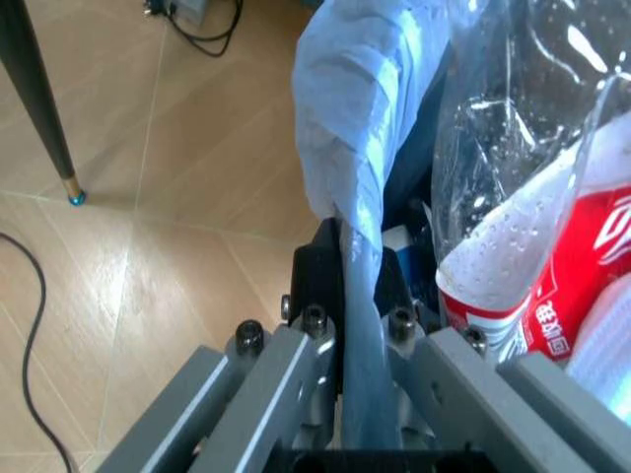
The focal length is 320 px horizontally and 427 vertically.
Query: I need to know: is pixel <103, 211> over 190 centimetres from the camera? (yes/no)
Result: no
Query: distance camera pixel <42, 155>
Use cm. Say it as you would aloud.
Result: seventy-five centimetres
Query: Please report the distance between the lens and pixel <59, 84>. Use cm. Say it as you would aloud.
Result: seventy-eight centimetres
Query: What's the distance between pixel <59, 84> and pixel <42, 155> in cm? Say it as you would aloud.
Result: fourteen centimetres
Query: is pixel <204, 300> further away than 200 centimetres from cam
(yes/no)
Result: no
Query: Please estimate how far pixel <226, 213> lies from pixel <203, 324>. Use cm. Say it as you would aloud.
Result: twenty-two centimetres
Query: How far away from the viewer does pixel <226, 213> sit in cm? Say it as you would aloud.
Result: eighty-six centimetres
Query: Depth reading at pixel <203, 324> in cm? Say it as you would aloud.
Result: seventy-nine centimetres
